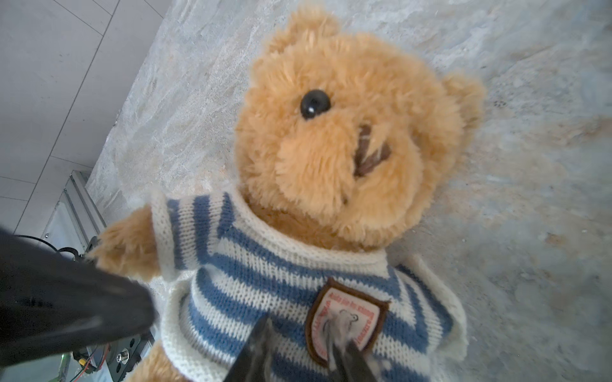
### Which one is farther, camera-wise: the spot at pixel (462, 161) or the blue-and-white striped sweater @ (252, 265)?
It's the spot at pixel (462, 161).

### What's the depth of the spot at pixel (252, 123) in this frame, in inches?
Maybe 4.2 inches.

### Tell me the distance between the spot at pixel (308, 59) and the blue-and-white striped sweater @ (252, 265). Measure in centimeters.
Roughly 9.4 centimeters in a straight line.

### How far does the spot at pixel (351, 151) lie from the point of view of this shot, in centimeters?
Looks like 7.7 centimeters.

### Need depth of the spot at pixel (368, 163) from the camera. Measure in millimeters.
Looks like 77 millimeters.

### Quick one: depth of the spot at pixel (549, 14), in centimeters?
I'd say 13.9 centimeters.

